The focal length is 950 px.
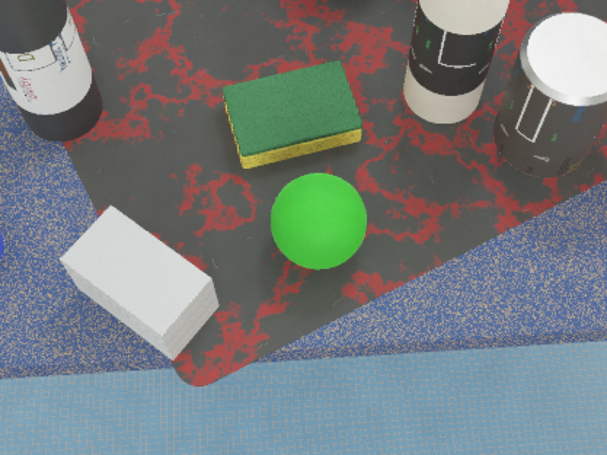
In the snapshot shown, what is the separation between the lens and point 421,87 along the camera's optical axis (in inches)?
27.39

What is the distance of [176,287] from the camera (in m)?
0.61

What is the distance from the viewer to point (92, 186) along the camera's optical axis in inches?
27.78

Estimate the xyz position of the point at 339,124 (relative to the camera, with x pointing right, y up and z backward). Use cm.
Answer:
(2.7, 7.6, -69.7)

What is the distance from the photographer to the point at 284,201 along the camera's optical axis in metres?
0.64

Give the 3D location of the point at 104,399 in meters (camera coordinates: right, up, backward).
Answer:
(-0.318, -0.274, -1.521)

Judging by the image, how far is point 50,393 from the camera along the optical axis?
152.6 centimetres

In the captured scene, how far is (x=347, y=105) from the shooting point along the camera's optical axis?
704 mm

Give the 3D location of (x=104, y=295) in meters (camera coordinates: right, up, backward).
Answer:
(-0.130, -0.045, -0.622)

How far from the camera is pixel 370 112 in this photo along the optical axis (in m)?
0.73

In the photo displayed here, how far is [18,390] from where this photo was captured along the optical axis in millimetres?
1528

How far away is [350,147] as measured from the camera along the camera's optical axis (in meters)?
0.72
